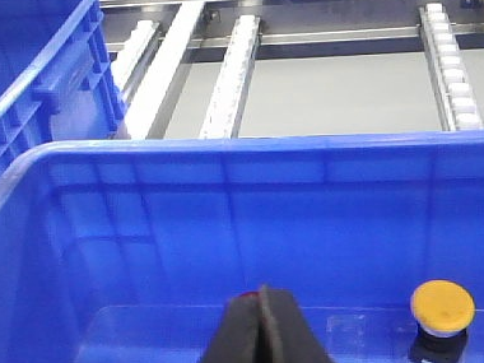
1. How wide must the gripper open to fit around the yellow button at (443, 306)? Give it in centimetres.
3.8 centimetres.
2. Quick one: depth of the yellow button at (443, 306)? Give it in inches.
15.7 inches.
